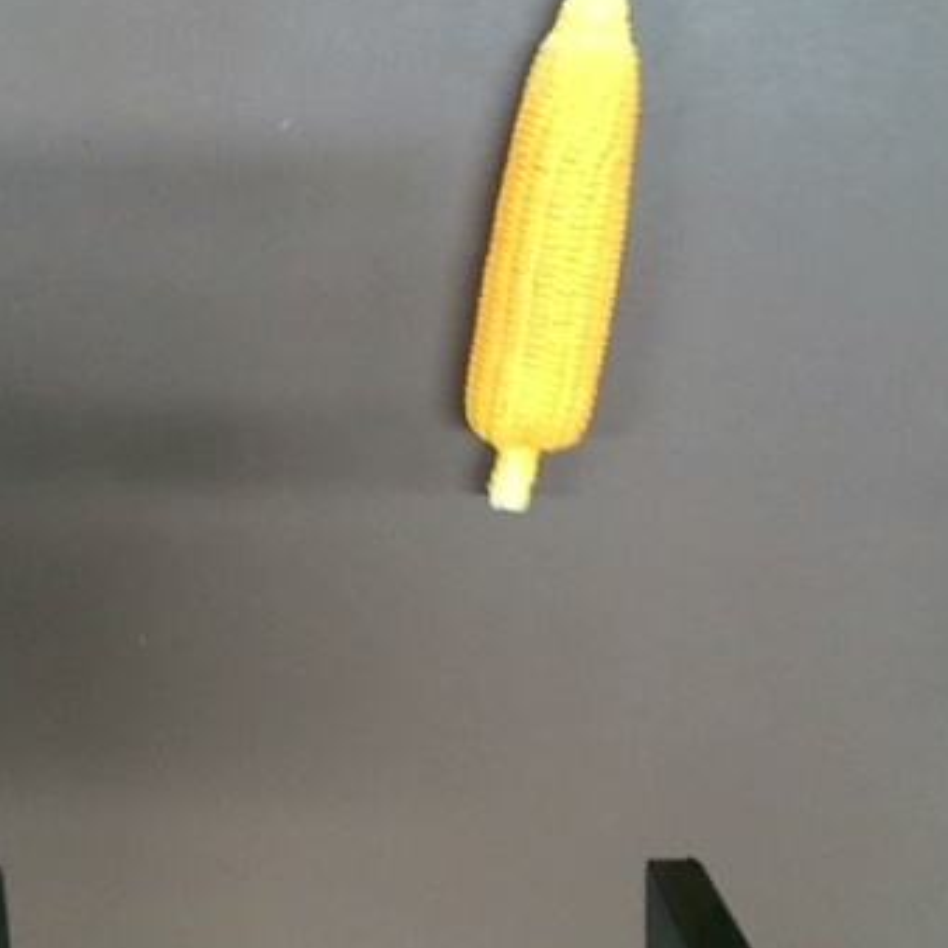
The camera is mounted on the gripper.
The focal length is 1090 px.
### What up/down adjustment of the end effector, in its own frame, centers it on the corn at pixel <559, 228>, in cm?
up: 12.3

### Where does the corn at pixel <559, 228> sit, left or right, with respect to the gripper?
right

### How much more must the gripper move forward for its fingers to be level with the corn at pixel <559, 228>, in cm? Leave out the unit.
23.8

